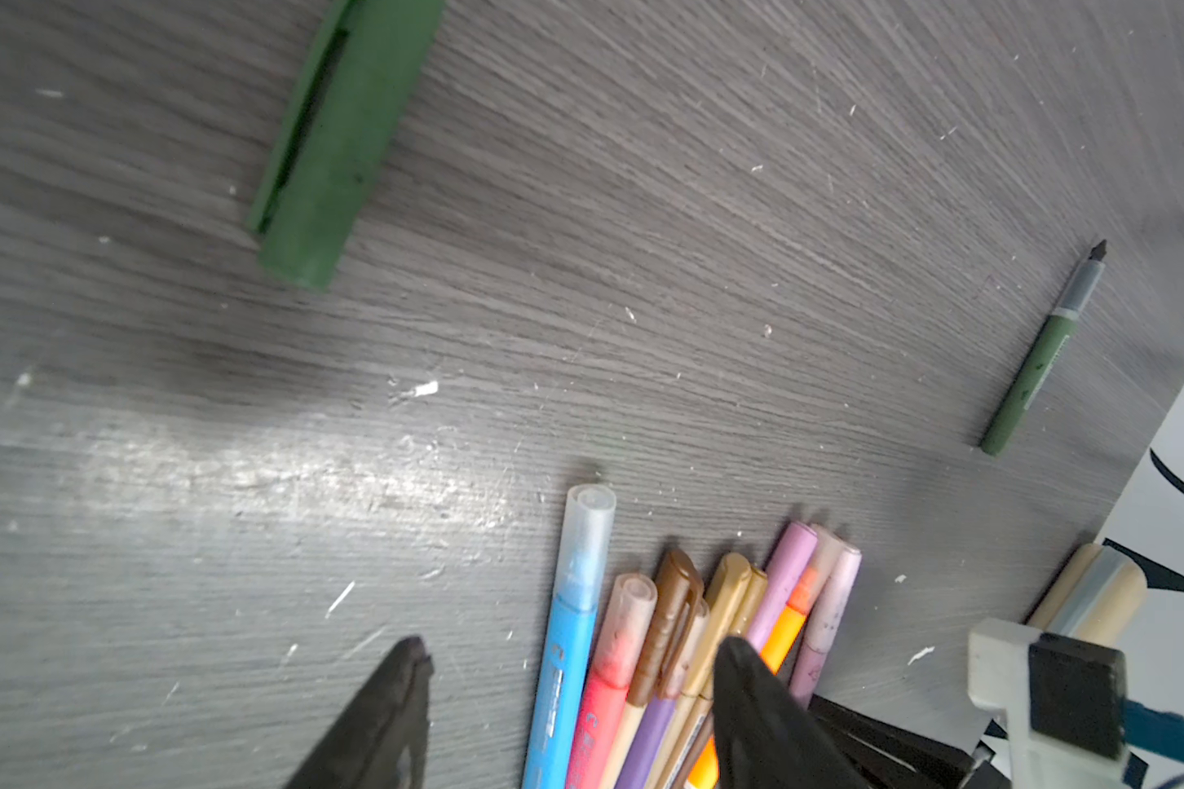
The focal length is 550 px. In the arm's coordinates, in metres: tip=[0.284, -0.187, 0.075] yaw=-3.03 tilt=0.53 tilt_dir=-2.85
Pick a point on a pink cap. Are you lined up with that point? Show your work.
Pink cap: pixel (630, 608)
Going straight down, the gripper lands at: (439, 481)
Error right in the picture ≈ 0.058 m
Error up in the picture ≈ -0.061 m
Picture right, in the arm's axes = (cos(yaw), sin(yaw)) = (cos(-3.03), sin(-3.03)) = (-0.994, -0.111)
Picture up, in the arm's axes = (-sin(yaw), cos(yaw)) = (0.111, -0.994)
Move = error right · picture right + error up · picture up = 0.058 · (-0.994, -0.111) + (-0.061) · (0.111, -0.994) = (-0.064, 0.054) m
Goal = tip + move = (0.284, -0.187) + (-0.064, 0.054) = (0.220, -0.133) m
Length of the move = √((-0.064)² + 0.054²) = 0.084 m
Lined up (within 0.02 m)? 0.084 ≥ 0.02, so no
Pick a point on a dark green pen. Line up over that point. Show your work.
Dark green pen: pixel (1060, 326)
Going straight down, the gripper lands at: (439, 481)
Error right in the picture ≈ 0.341 m
Error up in the picture ≈ -0.011 m, ignoring height (the point only appears above the landing spot because of the viewpoint)
Picture right, in the arm's axes = (cos(yaw), sin(yaw)) = (cos(-3.03), sin(-3.03)) = (-0.994, -0.111)
Picture up, in the arm's axes = (-sin(yaw), cos(yaw)) = (0.111, -0.994)
Move = error right · picture right + error up · picture up = 0.341 · (-0.994, -0.111) + (-0.011) · (0.111, -0.994) = (-0.340, -0.027) m
Goal = tip + move = (0.284, -0.187) + (-0.340, -0.027) = (-0.056, -0.214) m
Length of the move = √((-0.340)² + (-0.027)²) = 0.341 m
Already lined up (within 0.02 m)? 0.341 ≥ 0.02, so no
